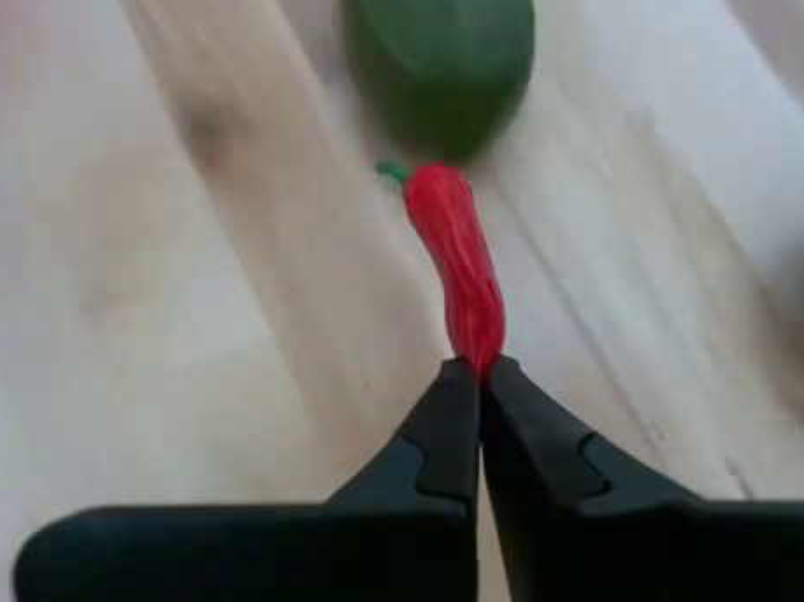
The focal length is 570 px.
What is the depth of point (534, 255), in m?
0.163
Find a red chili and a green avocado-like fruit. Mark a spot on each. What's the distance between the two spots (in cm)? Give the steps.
Red chili: pixel (437, 188), depth ≈ 11.8 cm
Green avocado-like fruit: pixel (437, 23), depth ≈ 13.3 cm
Difference in the image plane ≈ 4.1 cm
Depth difference = 13.3 - 11.8 = 1.5 cm
Total distance = √(difference in the image plane² + depth difference²) = √(4.1² + 1.5²) = 4.4 cm
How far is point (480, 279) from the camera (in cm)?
11.3
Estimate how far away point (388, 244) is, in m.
0.162
